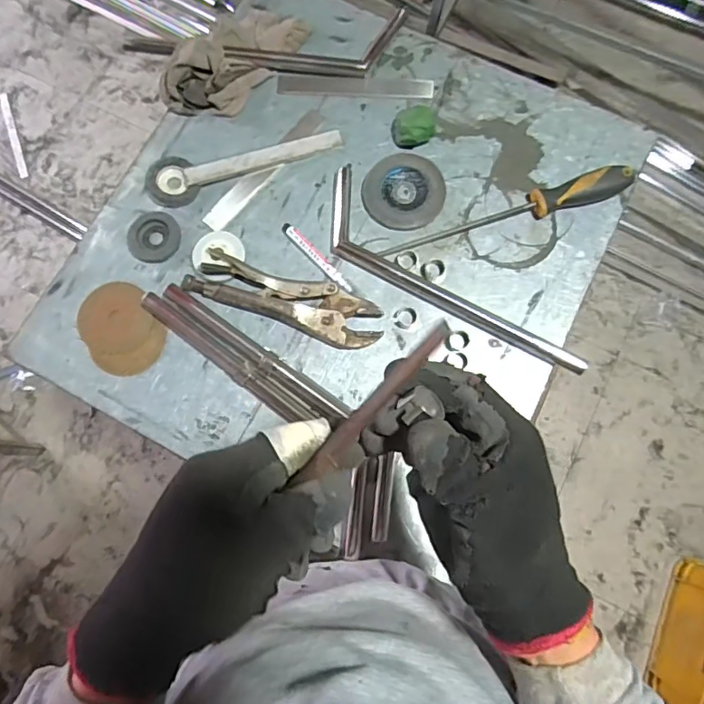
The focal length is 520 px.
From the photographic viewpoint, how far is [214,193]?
62.8cm

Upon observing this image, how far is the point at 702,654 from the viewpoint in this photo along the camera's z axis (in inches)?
44.90

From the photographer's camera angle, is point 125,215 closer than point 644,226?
Yes

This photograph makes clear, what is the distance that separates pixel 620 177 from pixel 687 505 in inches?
46.34

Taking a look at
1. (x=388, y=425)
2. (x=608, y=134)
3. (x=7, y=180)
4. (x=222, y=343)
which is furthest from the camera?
(x=7, y=180)

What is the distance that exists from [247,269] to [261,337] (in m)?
0.079

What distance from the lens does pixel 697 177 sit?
162.1 centimetres

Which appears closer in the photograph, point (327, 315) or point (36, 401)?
point (327, 315)

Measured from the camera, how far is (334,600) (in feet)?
1.258

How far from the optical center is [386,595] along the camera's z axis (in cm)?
38.9

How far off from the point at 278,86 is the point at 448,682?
2.133 feet

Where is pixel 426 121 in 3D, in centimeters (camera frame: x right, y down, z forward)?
(8.8, -27.0, 61.1)

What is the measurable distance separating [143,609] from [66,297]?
0.447 metres

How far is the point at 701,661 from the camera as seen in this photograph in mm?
1136

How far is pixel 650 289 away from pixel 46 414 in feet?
5.787

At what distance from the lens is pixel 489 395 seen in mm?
299

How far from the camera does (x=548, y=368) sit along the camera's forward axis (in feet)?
1.864

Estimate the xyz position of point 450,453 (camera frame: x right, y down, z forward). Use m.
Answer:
(0.051, 0.053, 0.271)

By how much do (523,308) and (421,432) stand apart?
36.6cm

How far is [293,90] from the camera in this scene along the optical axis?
65.8 cm

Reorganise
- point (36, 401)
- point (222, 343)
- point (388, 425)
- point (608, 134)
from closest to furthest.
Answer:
point (388, 425) → point (222, 343) → point (608, 134) → point (36, 401)

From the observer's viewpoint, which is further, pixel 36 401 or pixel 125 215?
pixel 36 401

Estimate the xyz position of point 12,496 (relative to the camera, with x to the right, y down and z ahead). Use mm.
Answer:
(-921, 391, 1412)
